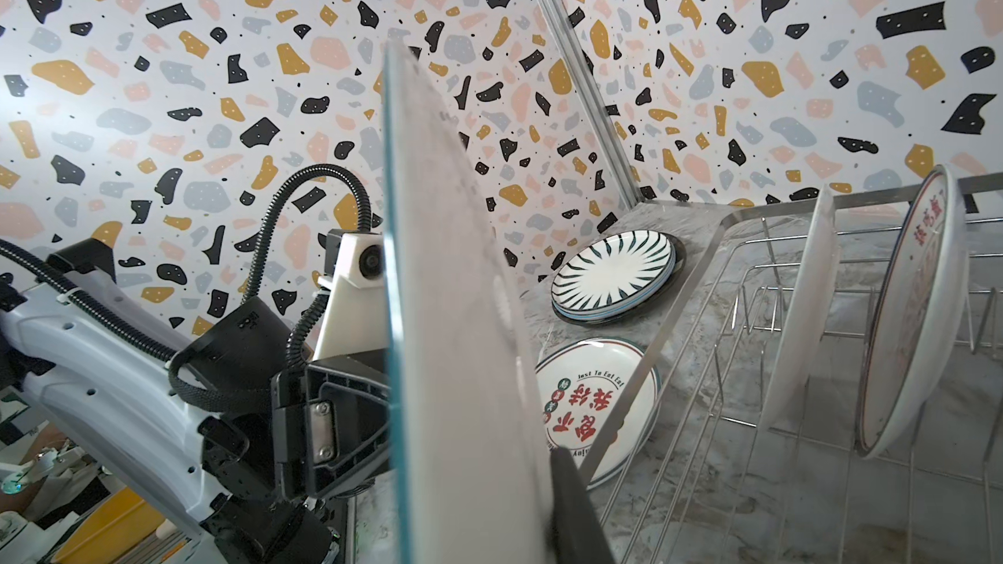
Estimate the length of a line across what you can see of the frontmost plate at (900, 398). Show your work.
Real span ≈ 14.5 cm
Opposite edges: (876, 455), (957, 183)
Span in pixels = √((957 - 876)² + (455 - 183)²) = 284 px
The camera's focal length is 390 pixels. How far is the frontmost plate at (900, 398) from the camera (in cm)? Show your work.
Depth = focal length · real span / span in pixels = 390 · 14.5 / 284 = 19.9 cm
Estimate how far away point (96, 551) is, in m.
0.736
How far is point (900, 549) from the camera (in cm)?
23.9
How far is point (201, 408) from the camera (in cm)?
27.0
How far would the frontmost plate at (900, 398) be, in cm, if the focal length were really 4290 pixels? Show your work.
Depth = focal length · real span / span in pixels = 4290 · 14.5 / 284 = 219.0 cm
